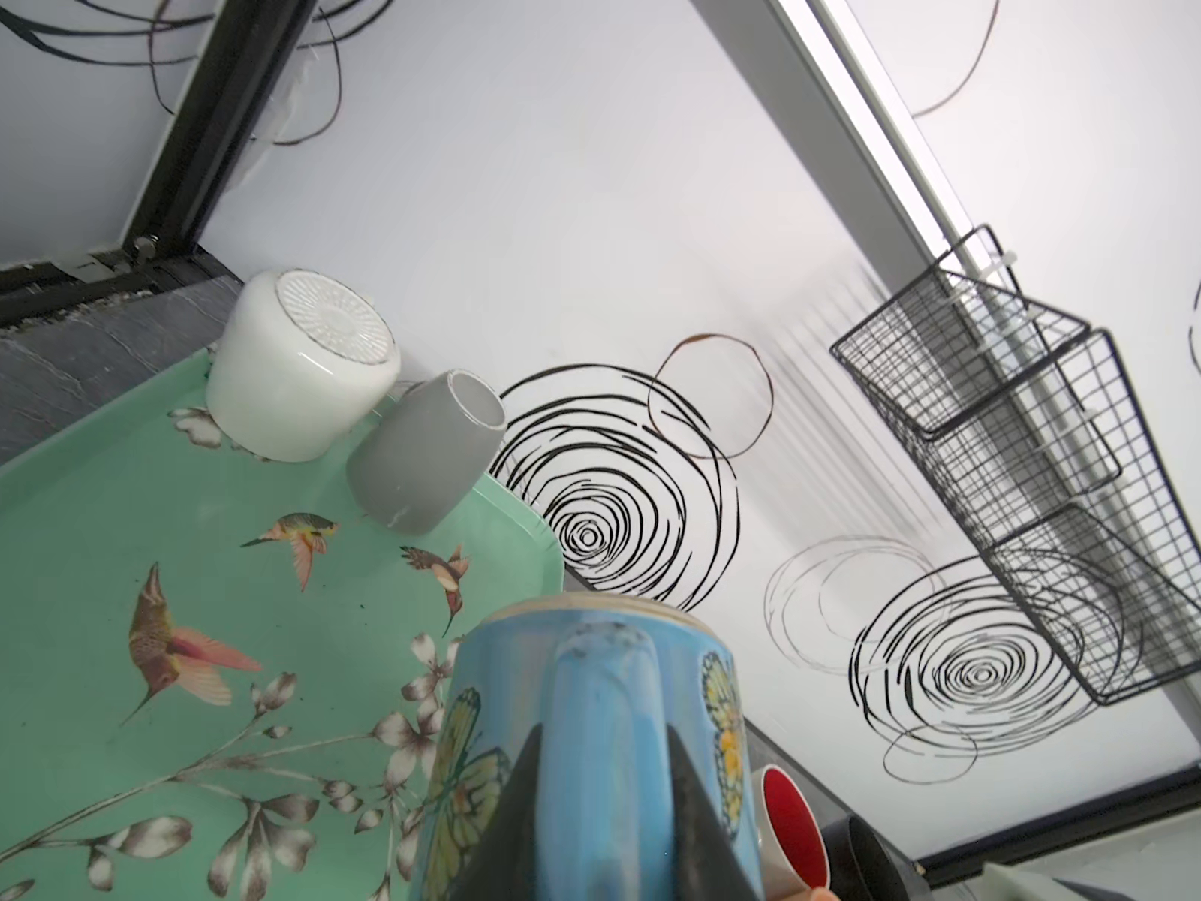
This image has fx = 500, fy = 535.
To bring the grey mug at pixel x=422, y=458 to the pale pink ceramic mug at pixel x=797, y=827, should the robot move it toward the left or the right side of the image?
right
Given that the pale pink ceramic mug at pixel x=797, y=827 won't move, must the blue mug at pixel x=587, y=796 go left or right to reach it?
right
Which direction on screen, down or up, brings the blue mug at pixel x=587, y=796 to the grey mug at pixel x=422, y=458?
up
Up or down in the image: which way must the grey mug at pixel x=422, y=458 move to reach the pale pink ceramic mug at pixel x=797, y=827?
down
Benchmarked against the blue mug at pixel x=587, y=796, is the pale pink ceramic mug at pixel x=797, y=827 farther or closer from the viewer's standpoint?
farther
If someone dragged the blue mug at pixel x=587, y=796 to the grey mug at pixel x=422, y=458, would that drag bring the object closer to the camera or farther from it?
farther
